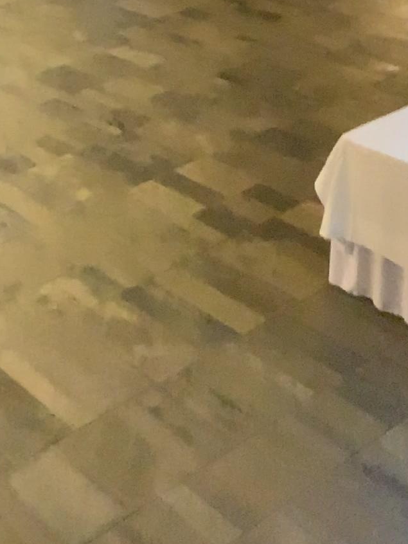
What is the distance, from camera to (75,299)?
459 cm

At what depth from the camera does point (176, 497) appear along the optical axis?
141 inches

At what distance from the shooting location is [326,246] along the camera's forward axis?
4649 mm

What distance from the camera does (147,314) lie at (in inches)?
176

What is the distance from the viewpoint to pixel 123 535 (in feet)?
11.3

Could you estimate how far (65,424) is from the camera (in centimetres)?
390

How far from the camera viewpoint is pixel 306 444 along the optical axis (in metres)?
3.79

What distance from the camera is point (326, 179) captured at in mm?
4442

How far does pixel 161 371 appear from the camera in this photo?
4.15 m
